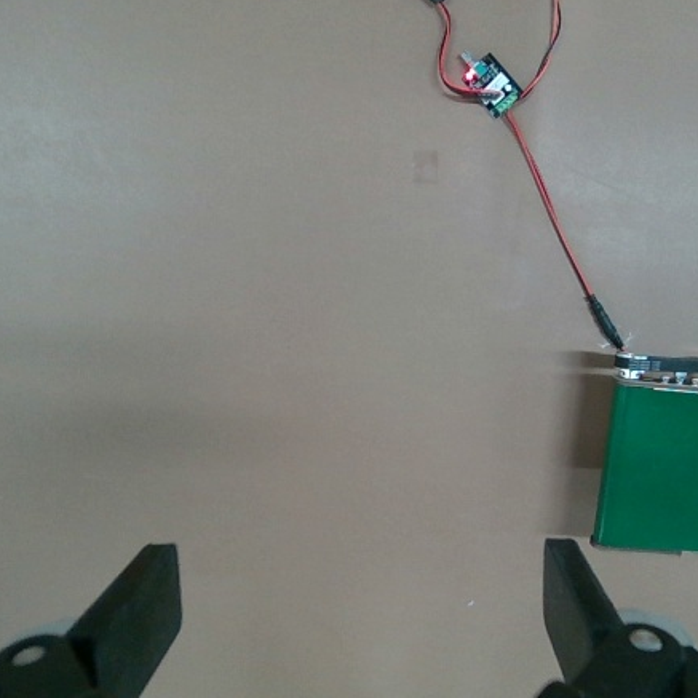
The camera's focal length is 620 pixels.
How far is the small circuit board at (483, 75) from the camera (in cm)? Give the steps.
True size ≈ 6.3 cm
Edges: (465, 54), (510, 106)
Apparent size = √((510 − 465)² + (106 − 54)²) = 69 px
Distance = focal length × true size / apparent size = 620 × 6.3 / 69 = 56.6 cm
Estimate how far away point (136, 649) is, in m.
0.126
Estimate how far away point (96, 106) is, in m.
0.555
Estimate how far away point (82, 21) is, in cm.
54.6
